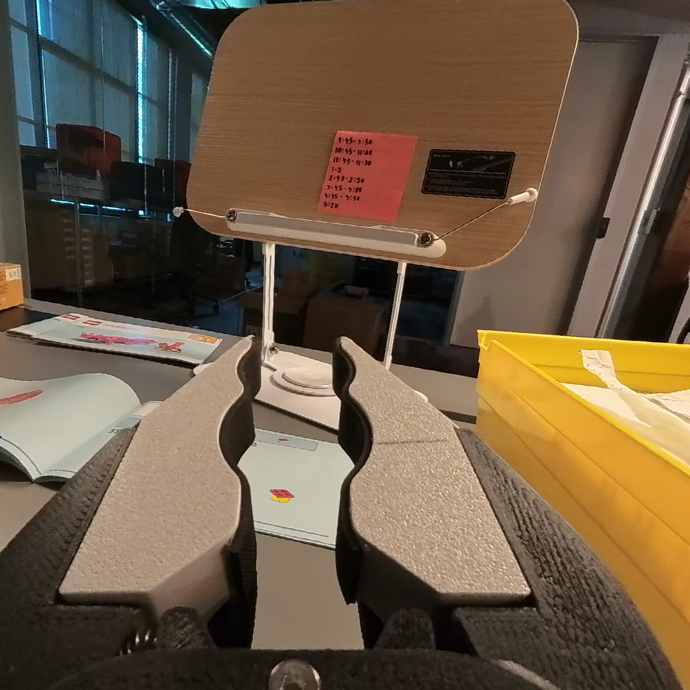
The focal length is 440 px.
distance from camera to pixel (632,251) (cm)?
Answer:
376.1 cm
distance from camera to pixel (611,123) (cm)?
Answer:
371.1 cm
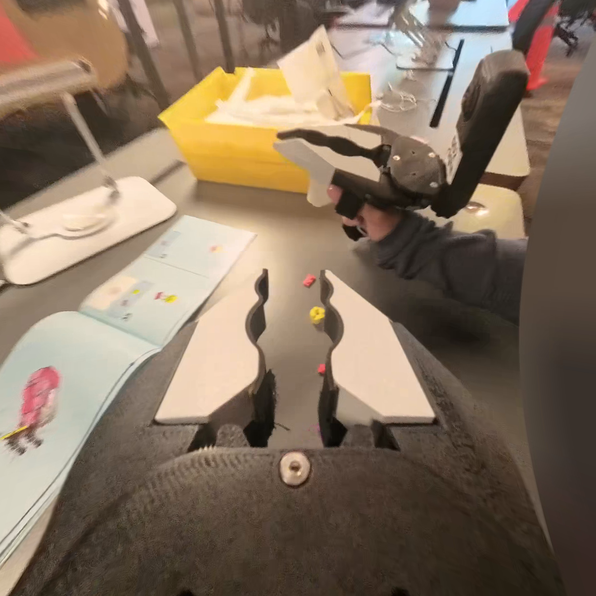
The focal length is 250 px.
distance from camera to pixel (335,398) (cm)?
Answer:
7.2 cm
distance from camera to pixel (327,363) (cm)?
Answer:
8.1 cm
